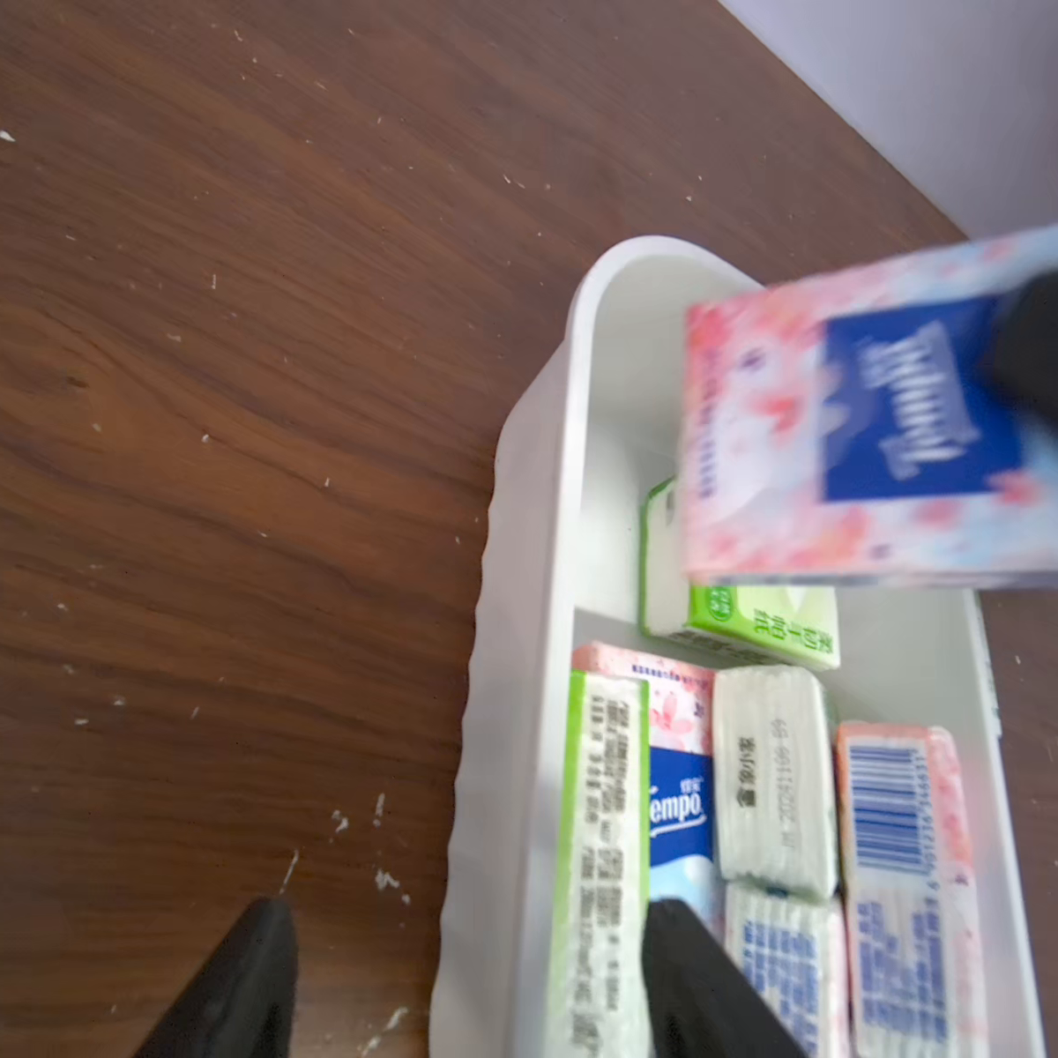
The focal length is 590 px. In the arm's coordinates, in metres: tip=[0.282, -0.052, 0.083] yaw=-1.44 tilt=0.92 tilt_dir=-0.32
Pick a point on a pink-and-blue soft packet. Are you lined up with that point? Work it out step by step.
Pink-and-blue soft packet: pixel (781, 439)
Where the gripper would land, going straight down: (354, 867)
Gap right in the image ≈ 0.041 m
Gap up in the image ≈ 0.072 m
Image right, in the arm's axes = (cos(yaw), sin(yaw)) = (cos(-1.44), sin(-1.44)) = (0.130, -0.991)
Image up, in the arm's axes = (-sin(yaw), cos(yaw)) = (0.991, 0.130)
Move = gap right · image right + gap up · image up = 0.041 · (0.130, -0.991) + 0.072 · (0.991, 0.130) = (0.077, -0.031) m
New position = tip + move = (0.282, -0.052) + (0.077, -0.031) = (0.359, -0.083) m
Distance to move = √(0.077² + (-0.031)²) = 0.083 m
Lined up (within 0.02 m)? 0.083 ≥ 0.02, so no
